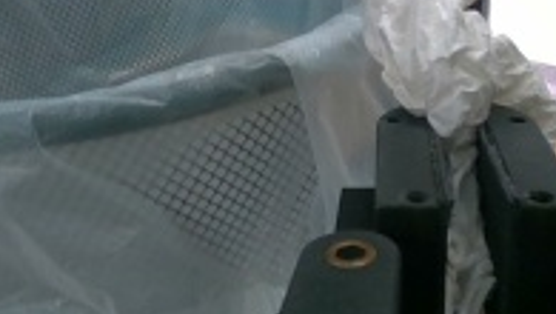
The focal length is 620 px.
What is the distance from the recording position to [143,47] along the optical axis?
1.207ft

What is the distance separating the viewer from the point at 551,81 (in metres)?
1.848

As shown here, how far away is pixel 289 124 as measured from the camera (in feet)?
0.544

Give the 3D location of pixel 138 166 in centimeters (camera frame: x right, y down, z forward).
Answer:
(-3.2, 0.2, 15.5)

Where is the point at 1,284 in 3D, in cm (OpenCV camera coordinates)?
(-6.3, 2.9, 16.2)

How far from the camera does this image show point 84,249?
0.159 meters

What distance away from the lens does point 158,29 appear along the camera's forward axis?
365 mm

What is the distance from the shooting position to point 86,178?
153 millimetres

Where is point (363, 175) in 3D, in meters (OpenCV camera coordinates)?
(0.026, 0.005, 0.184)

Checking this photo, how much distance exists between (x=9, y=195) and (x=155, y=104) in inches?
1.48

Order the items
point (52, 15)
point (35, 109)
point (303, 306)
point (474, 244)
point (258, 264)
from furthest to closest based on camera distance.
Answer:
1. point (52, 15)
2. point (258, 264)
3. point (35, 109)
4. point (474, 244)
5. point (303, 306)

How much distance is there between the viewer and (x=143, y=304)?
167mm

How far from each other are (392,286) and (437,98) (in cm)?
4.3

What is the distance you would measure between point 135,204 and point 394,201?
0.311ft

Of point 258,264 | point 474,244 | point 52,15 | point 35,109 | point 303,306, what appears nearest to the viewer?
point 303,306

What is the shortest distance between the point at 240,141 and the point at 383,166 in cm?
7.9

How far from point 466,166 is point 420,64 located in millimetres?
19

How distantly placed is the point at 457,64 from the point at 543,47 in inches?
75.48

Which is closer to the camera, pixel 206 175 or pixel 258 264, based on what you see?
pixel 206 175

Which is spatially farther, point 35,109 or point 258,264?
point 258,264

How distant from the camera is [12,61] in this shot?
1.112ft

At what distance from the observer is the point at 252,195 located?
0.172 m
